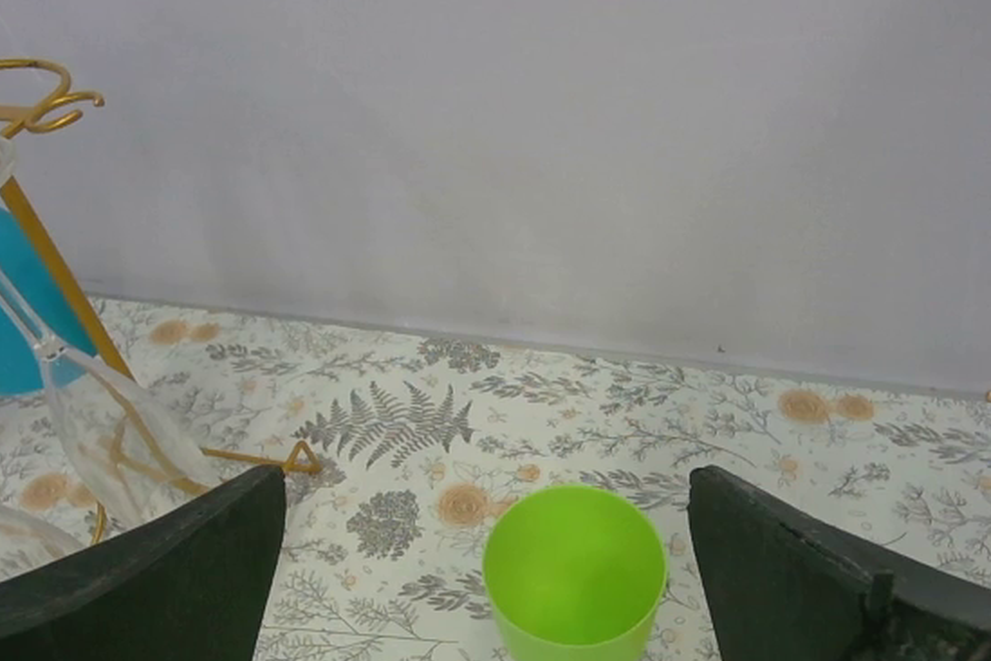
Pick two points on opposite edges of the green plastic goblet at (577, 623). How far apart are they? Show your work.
Real size ≈ 6.5 cm
Edge pixels: (499, 623), (652, 623)
Apparent size = 652 - 499 = 153 px
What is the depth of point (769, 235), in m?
0.537
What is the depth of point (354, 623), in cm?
48.5
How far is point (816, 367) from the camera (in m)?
0.614
